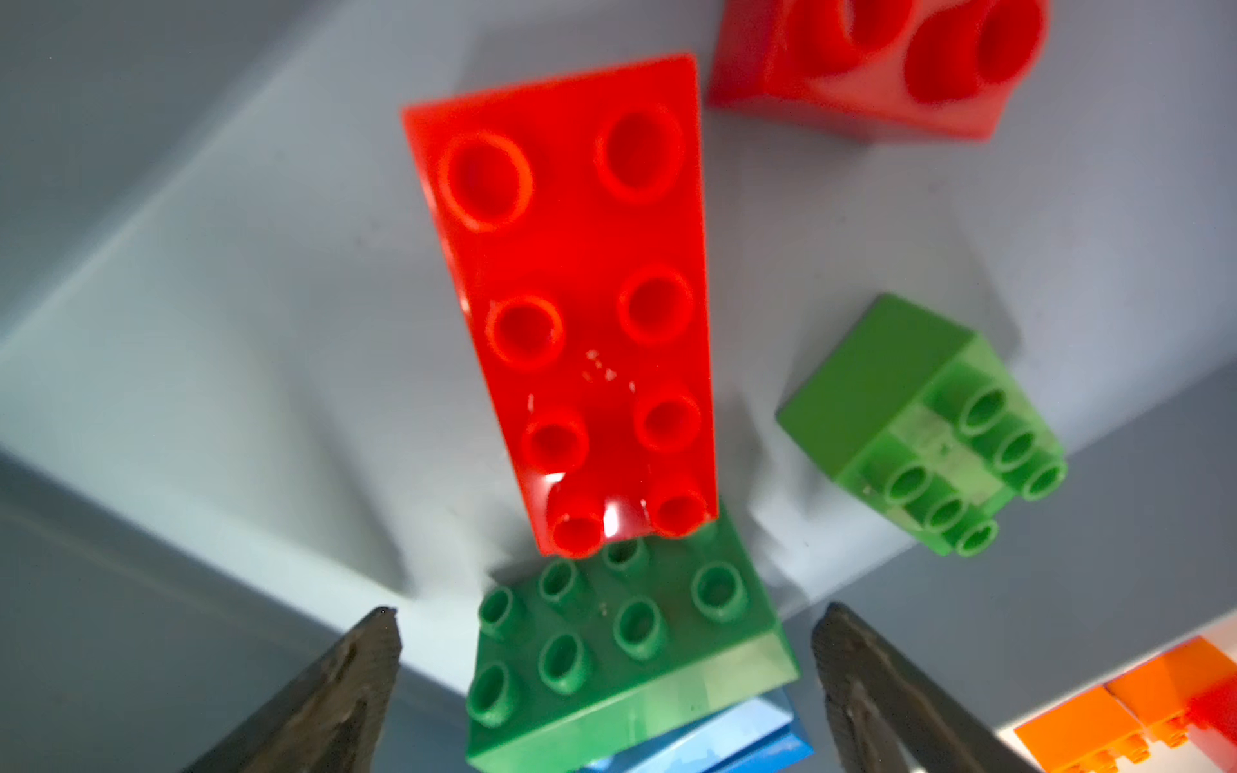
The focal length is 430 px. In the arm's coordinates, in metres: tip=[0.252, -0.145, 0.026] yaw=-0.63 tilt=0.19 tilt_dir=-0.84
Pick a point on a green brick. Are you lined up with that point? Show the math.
Green brick: at (622, 670)
Spot straight below the gripper: (612, 625)
Error right in the picture ≈ 0.001 m
Error up in the picture ≈ 0.004 m
Picture right, in the arm's axes = (cos(yaw), sin(yaw)) = (cos(-0.63), sin(-0.63)) = (0.808, -0.589)
Picture up, in the arm's axes = (-sin(yaw), cos(yaw)) = (0.589, 0.808)
Move = error right * picture right + error up * picture up = 0.001 * (0.808, -0.589) + 0.004 * (0.589, 0.808) = (0.003, 0.003) m
Target = tip + move = (0.252, -0.145) + (0.003, 0.003) = (0.255, -0.142) m
Distance to move = sqrt(0.003^2 + 0.003^2) = 0.004 m
Lined up (within 0.02 m)? 0.004 < 0.02, so yes
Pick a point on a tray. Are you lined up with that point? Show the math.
Tray: at (202, 334)
Spot straight below the gripper: (612, 625)
Error right in the picture ≈ -0.062 m
Error up in the picture ≈ 0.063 m
Picture right, in the arm's axes = (cos(yaw), sin(yaw)) = (cos(-0.63), sin(-0.63)) = (0.808, -0.589)
Picture up, in the arm's axes = (-sin(yaw), cos(yaw)) = (0.589, 0.808)
Move = error right * picture right + error up * picture up = -0.062 * (0.808, -0.589) + 0.063 * (0.589, 0.808) = (-0.013, 0.087) m
Target = tip + move = (0.252, -0.145) + (-0.013, 0.087) = (0.239, -0.058) m
Distance to move = sqrt((-0.013)^2 + 0.087^2) = 0.088 m
Lined up (within 0.02 m)? 0.088 >= 0.02, so no
